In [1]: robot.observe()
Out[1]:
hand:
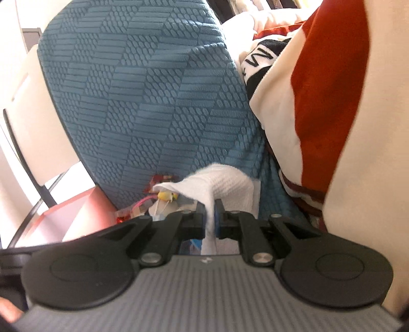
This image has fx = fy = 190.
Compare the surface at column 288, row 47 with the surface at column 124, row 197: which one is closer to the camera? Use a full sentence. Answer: From the camera's viewpoint, the closer of the surface at column 288, row 47 and the surface at column 124, row 197 is the surface at column 288, row 47.
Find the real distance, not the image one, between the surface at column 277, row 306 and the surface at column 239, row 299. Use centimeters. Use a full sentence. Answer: distance from the surface at column 277, row 306 to the surface at column 239, row 299 is roughly 1.0 centimeters
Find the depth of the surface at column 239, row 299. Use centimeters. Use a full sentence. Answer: The range from the camera to the surface at column 239, row 299 is 3.8 centimeters.
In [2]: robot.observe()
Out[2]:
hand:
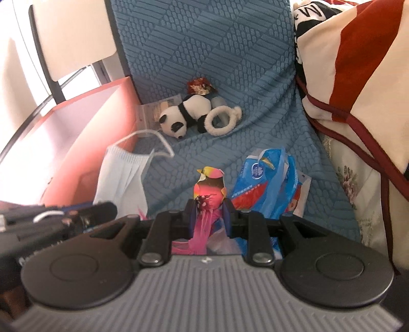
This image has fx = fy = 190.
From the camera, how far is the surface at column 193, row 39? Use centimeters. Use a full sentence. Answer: Measured from the camera, the surface at column 193, row 39 is 31.9 centimeters away.
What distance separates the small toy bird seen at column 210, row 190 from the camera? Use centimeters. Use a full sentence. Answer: The depth of the small toy bird seen at column 210, row 190 is 14.8 centimeters.
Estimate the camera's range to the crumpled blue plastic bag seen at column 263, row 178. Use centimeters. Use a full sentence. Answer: Looking through the camera, the crumpled blue plastic bag seen at column 263, row 178 is about 23.7 centimeters away.
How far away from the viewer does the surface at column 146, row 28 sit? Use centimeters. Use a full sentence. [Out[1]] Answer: Measured from the camera, the surface at column 146, row 28 is 25.2 centimeters away.
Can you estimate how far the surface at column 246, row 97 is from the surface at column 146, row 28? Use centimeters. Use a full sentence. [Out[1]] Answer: The estimated distance from the surface at column 246, row 97 to the surface at column 146, row 28 is 21.4 centimeters.
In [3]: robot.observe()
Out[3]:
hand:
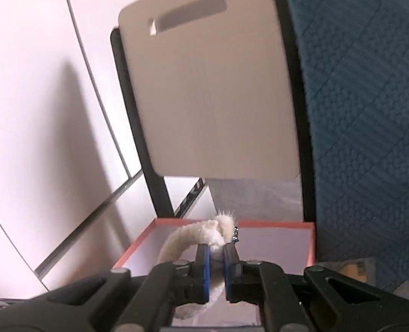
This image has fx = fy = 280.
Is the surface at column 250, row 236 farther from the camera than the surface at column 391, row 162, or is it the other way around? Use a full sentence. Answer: Between the surface at column 250, row 236 and the surface at column 391, row 162, the object deeper in the scene is the surface at column 250, row 236.
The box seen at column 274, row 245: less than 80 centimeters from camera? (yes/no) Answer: Yes
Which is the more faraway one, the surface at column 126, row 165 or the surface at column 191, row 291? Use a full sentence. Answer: Of the surface at column 126, row 165 and the surface at column 191, row 291, the one sitting further away is the surface at column 126, row 165.
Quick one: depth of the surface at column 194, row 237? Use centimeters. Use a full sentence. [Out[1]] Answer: The distance between the lens and the surface at column 194, row 237 is 9.4 centimeters.
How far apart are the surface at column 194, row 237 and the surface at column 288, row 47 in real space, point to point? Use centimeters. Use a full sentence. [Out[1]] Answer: The vector from the surface at column 194, row 237 to the surface at column 288, row 47 has a length of 19.8 centimeters.
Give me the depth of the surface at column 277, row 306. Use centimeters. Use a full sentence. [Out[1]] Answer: Seen from the camera, the surface at column 277, row 306 lies at a depth of 3.4 centimeters.
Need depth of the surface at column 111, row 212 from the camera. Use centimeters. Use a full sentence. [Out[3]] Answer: From where the picture was taken, the surface at column 111, row 212 is about 68.9 centimeters away.
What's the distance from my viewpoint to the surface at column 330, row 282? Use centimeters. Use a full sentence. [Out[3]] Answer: Along the camera's viewing axis, the surface at column 330, row 282 is 7.7 centimeters out.
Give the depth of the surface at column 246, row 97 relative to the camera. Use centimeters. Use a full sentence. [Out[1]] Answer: The camera depth at the surface at column 246, row 97 is 30.3 centimeters.
